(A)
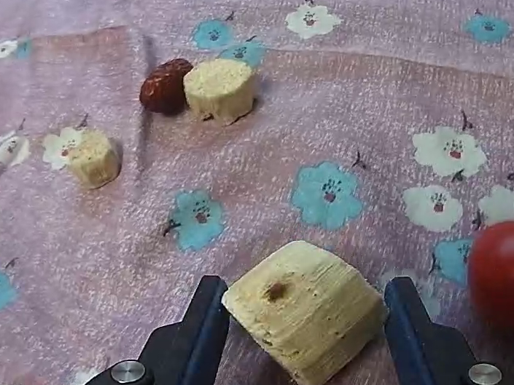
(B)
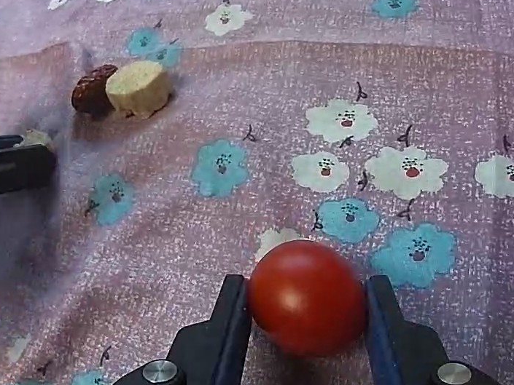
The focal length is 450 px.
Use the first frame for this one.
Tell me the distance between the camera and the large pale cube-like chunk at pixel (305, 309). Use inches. About 3.8 inches.
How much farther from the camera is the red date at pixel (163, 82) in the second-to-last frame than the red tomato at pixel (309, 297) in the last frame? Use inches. 2.9 inches.
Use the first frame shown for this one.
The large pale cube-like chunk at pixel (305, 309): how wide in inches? About 1.1 inches.
